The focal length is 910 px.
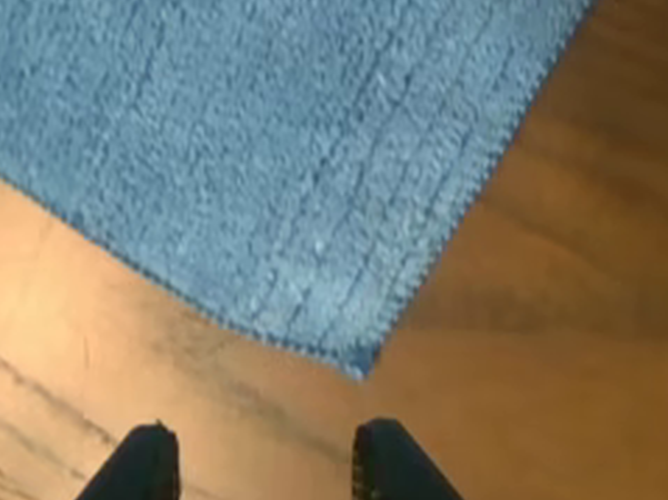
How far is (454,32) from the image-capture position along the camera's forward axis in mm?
184

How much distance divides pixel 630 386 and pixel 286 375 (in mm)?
72

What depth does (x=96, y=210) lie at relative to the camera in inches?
7.90

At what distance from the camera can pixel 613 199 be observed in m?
0.189

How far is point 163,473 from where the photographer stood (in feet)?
0.272

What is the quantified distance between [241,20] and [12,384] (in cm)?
10.1

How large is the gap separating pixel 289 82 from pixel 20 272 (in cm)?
7.7

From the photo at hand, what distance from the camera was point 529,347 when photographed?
19.8cm

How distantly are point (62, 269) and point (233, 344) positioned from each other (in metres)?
0.043

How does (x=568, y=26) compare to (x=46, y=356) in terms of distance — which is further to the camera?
(x=46, y=356)

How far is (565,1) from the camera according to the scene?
0.181 m

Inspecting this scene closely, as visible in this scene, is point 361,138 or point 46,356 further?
point 46,356

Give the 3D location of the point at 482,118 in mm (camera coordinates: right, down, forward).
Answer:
(30, -27, 187)

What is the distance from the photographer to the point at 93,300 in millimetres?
206

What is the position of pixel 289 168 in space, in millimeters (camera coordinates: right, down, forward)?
(-10, -18, 193)

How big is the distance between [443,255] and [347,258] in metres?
0.020

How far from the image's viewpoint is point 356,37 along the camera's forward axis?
186 mm

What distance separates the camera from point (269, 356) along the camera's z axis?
20.5 centimetres

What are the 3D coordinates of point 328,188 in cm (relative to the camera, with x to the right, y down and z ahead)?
(-0.2, -1.3, 19.3)
